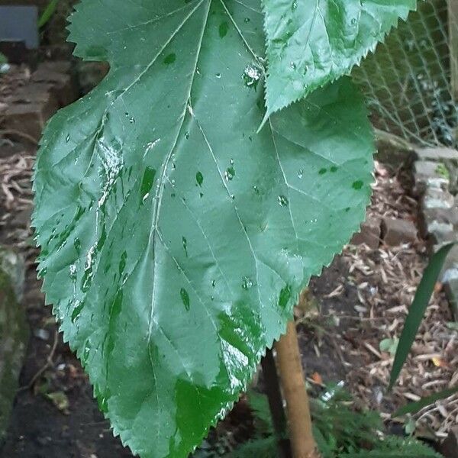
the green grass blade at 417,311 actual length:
0.2 m
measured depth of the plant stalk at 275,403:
1.3 m
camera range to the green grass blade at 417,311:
1.4 m
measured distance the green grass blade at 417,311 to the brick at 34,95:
1.7 m
